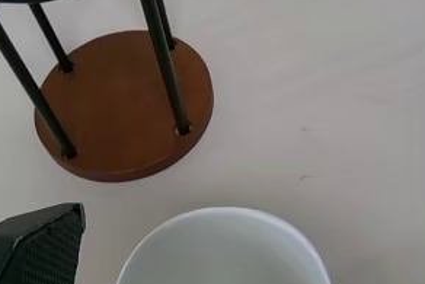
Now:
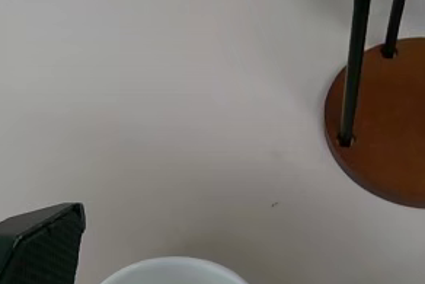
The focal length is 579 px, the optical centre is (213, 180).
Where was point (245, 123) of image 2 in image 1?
[272, 99]
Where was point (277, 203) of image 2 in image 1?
[306, 176]
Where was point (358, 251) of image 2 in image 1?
[388, 222]
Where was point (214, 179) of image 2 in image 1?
[243, 154]
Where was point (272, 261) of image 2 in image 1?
hidden
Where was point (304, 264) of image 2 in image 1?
[335, 235]
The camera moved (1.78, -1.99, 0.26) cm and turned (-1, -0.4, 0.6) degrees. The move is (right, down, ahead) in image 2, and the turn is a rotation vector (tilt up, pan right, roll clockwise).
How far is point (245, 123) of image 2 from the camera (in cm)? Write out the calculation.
Match in image 1: (272, 99)
Lens distortion: small
With the camera's turn undone = (272, 99) rotated by (1, 0.4, -0.6) degrees = (275, 88)
Parallax in y = 88 - 123 = -35 px
Pixels from centre = 88 - 180 = -92 px
Depth = (focal length * move down - pixels from centre * move ahead) / parallax = (579 * (-1.99) - (-92) * 0.26) / (-35) = (-1152.21 - (-23.92)) / (-35) = -1128.29 / (-35) = 32.2 cm
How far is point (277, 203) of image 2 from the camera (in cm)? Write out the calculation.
Match in image 1: (306, 176)
Lens distortion: small
With the camera's turn undone = (306, 176) rotated by (1, 0.4, -0.6) degrees = (310, 165)
Parallax in y = 165 - 203 = -38 px
Pixels from centre = 165 - 180 = -15 px
Depth = (focal length * move down - pixels from centre * move ahead) / parallax = (579 * (-1.99) - (-15) * 0.26) / (-38) = (-1152.21 - (-3.9)) / (-38) = -1148.31 / (-38) = 30.2 cm
